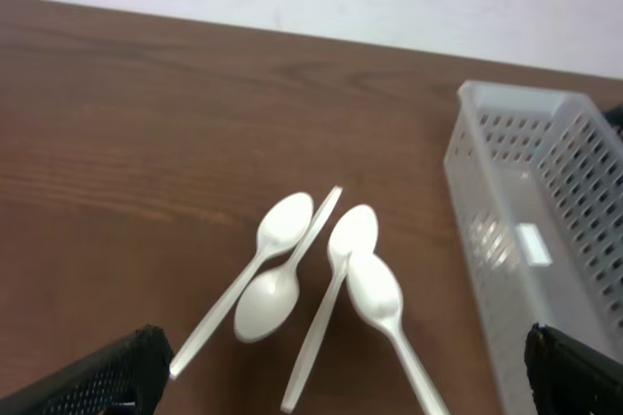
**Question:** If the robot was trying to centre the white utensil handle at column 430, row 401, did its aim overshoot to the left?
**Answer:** Yes

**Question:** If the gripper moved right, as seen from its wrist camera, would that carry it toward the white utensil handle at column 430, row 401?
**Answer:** Yes

